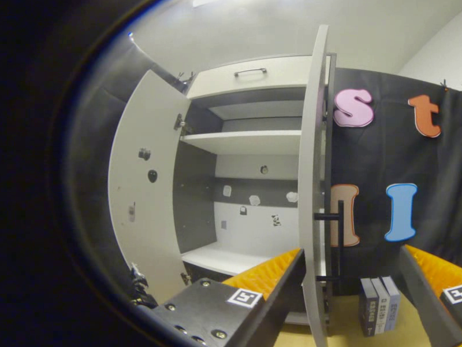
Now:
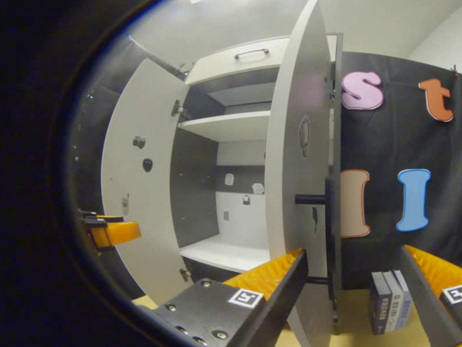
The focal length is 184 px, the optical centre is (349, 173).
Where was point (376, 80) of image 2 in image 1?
[367, 97]
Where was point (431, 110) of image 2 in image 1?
[419, 126]
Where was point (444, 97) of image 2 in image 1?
[433, 113]
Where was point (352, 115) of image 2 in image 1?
[344, 133]
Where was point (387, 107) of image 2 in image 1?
[377, 124]
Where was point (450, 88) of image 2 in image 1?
[438, 103]
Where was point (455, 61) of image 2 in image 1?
[445, 75]
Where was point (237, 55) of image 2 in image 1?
[236, 73]
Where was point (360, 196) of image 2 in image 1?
[350, 208]
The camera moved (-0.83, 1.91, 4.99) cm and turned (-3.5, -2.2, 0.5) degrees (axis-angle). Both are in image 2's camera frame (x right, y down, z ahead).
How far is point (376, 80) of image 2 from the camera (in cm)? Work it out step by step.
Match in image 1: (367, 97)
Lens distortion: too large to triangulate
Estimated depth ≈ 75.1 cm
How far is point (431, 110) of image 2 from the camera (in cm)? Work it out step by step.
Match in image 1: (419, 126)
Lens distortion: too large to triangulate
Estimated depth ≈ 76.6 cm
